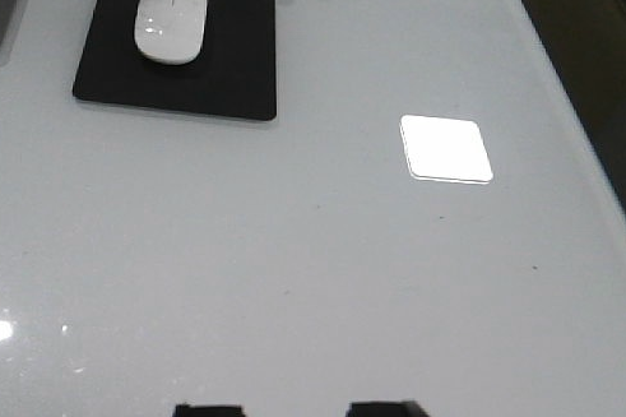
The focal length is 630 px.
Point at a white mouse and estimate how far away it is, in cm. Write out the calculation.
Location: (170, 24)
Edge pixels: (134, 27), (204, 27)
Apparent size = 204 − 134 = 70 px
True size ≈ 5.9 cm
Depth = focal length × true size ÷ apparent size = 630 × 5.9 ÷ 70 = 53.1 cm
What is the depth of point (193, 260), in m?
0.43
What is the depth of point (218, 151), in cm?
49.2
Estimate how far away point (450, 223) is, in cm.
48.5
